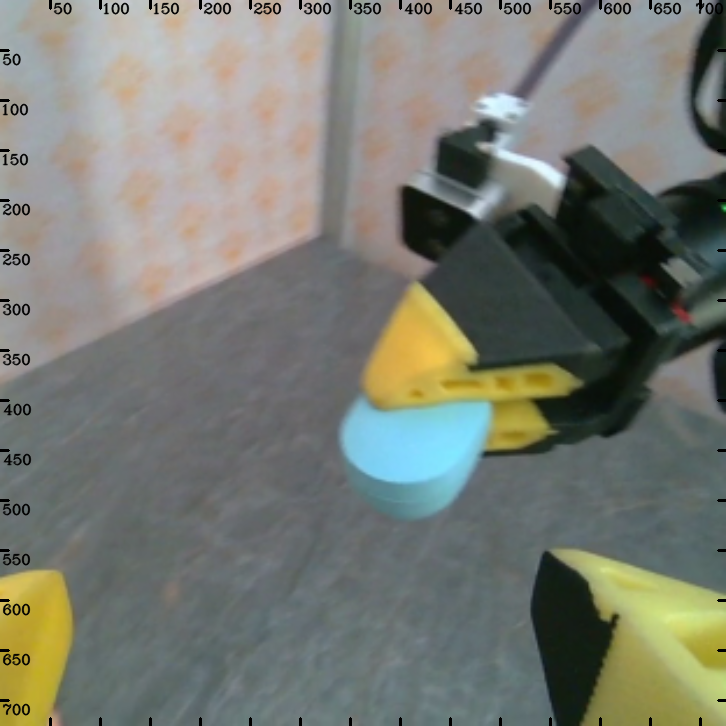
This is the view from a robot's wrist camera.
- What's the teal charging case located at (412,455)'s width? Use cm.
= 4.4
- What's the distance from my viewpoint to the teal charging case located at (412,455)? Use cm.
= 18.0
